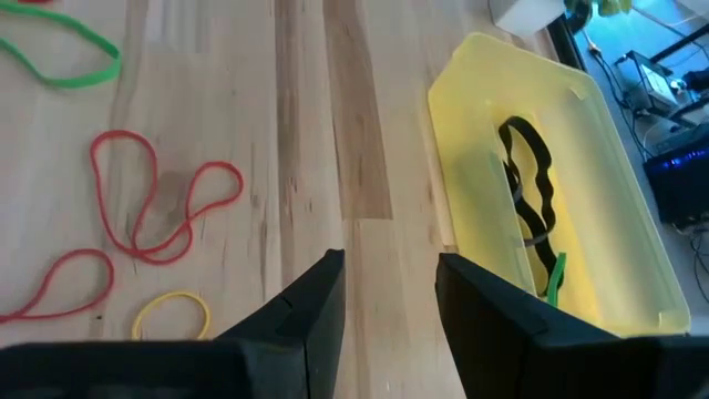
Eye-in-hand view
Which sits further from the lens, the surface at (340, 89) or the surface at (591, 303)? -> The surface at (591, 303).
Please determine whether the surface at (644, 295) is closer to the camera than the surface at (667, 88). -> Yep.
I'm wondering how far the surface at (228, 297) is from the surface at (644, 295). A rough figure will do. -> 37cm.
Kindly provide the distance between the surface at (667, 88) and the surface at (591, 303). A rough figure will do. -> 327cm.
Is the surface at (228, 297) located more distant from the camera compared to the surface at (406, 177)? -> Nope.
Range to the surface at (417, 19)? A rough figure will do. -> 38cm.
